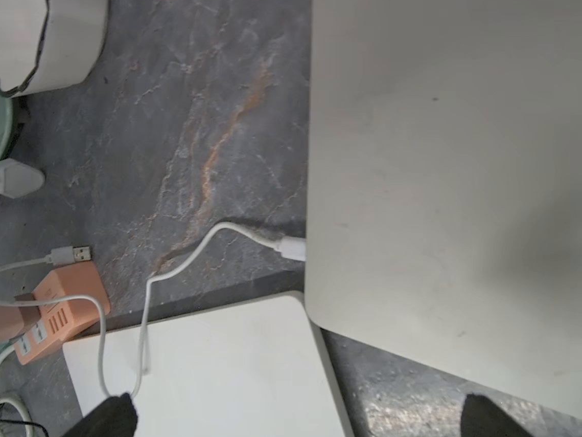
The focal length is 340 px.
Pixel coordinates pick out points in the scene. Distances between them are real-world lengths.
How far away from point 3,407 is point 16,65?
1.550ft

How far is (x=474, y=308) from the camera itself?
0.421 ft

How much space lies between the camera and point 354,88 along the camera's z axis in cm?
14.2

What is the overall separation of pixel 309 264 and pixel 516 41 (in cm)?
11.5

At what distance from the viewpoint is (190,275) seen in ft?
0.791

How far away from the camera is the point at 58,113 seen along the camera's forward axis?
30.6 centimetres

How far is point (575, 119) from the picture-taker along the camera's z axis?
103 mm

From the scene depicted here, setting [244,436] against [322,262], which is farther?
[244,436]

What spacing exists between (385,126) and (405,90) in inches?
0.57

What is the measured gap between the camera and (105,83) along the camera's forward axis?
26.2cm

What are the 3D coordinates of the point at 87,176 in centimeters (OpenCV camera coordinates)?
(-17.3, -3.3, 29.7)

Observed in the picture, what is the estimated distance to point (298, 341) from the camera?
179 millimetres

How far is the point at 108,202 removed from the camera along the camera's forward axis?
28.4 centimetres

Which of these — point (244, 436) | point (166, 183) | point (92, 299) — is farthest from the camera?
point (92, 299)

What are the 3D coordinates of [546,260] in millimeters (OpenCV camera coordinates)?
(86, 13, 113)

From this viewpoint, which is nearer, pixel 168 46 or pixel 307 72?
pixel 307 72

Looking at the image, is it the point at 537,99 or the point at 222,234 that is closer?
the point at 537,99

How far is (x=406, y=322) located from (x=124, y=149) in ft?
0.746

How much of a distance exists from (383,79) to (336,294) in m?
0.090

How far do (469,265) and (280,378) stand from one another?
116 mm

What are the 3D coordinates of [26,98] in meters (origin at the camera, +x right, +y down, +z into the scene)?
(-0.255, -0.108, 0.337)

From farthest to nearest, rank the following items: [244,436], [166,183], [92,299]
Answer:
[92,299] > [166,183] > [244,436]

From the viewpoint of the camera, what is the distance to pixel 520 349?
12.2 centimetres
